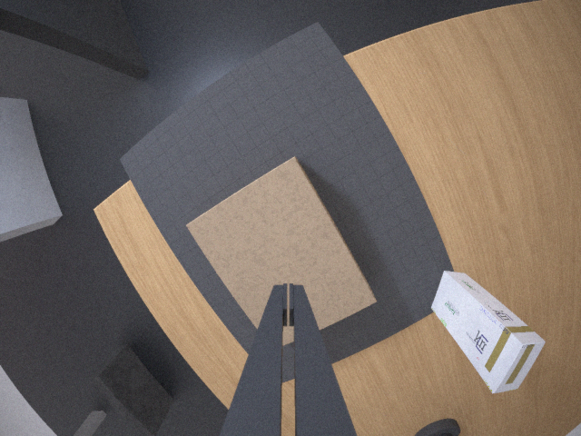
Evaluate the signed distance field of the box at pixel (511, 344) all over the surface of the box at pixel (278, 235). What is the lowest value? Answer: 8.5 cm.
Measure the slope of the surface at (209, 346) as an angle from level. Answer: 0 degrees.
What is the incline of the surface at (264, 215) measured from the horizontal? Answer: 0 degrees.
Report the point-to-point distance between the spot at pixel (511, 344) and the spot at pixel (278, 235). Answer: 22.4 cm.
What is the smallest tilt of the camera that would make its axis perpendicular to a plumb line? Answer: 78 degrees.
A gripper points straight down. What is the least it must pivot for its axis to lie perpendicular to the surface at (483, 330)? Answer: 90 degrees.
